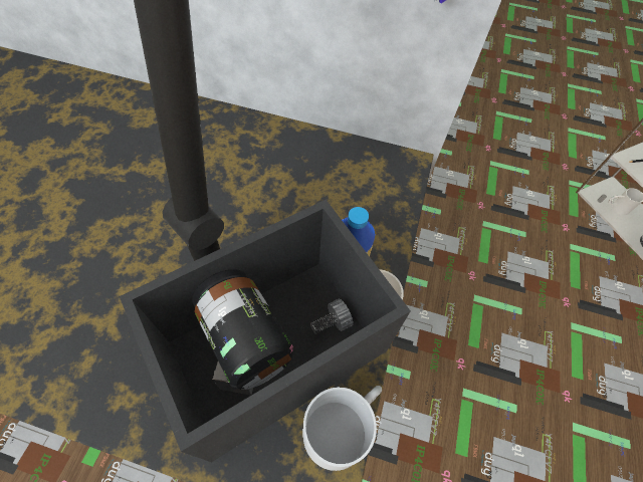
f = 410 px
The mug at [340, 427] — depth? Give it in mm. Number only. 595
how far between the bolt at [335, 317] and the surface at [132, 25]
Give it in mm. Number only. 720
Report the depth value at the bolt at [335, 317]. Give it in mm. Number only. 650
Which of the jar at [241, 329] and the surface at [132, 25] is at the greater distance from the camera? surface at [132, 25]
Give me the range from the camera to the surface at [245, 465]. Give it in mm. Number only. 569
